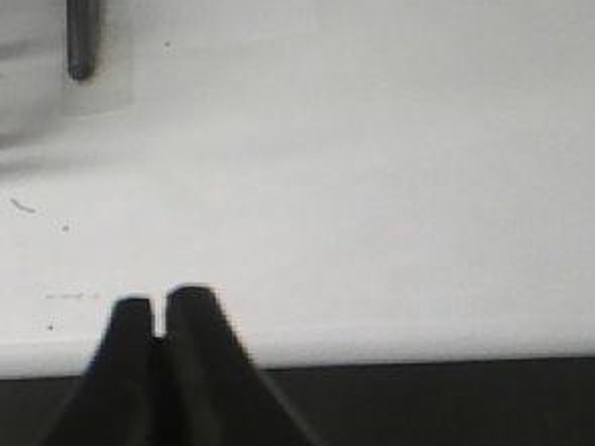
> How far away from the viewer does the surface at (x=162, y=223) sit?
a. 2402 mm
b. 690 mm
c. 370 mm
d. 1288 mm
c
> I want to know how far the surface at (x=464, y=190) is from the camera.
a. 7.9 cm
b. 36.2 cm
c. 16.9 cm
b
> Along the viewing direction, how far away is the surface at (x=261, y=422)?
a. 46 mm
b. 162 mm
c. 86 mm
c
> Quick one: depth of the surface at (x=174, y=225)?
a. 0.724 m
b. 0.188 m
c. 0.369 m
c
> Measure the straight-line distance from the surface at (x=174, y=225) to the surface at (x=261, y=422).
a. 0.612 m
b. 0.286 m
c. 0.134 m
b
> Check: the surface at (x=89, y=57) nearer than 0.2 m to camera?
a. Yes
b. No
b
